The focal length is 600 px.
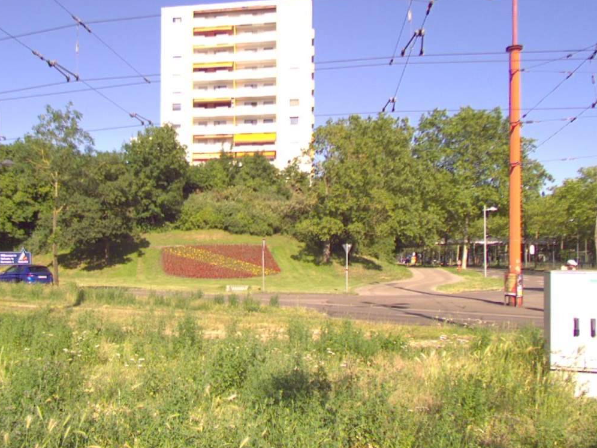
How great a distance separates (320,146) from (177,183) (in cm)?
1340

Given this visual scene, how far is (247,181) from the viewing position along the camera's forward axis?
64.1 m

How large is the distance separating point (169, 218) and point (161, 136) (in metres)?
7.29

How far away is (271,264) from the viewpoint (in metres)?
47.2

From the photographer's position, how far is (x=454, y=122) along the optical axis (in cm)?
7965

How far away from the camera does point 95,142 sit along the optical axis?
2429cm

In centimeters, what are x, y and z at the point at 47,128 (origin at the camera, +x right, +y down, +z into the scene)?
(-1107, -417, 2526)

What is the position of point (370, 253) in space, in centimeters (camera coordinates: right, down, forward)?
(682, 293, 6108)

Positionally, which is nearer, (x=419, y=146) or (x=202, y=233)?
(x=202, y=233)

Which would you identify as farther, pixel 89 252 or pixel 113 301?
pixel 89 252

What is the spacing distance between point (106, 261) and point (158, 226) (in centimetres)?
866

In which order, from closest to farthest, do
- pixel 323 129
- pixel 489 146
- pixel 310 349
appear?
1. pixel 310 349
2. pixel 323 129
3. pixel 489 146

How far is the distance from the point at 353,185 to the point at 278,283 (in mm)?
9228

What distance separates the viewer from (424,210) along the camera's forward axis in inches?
2992

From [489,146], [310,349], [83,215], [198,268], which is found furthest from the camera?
[489,146]

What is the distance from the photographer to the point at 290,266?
156ft

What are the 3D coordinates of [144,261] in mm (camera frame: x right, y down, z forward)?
(-12408, 2906, 46854)

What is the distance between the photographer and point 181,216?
2088 inches

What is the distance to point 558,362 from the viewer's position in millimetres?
7181

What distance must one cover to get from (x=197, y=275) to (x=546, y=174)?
4929 cm

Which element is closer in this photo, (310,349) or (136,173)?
(310,349)

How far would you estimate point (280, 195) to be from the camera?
59788 mm

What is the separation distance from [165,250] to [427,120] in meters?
41.7
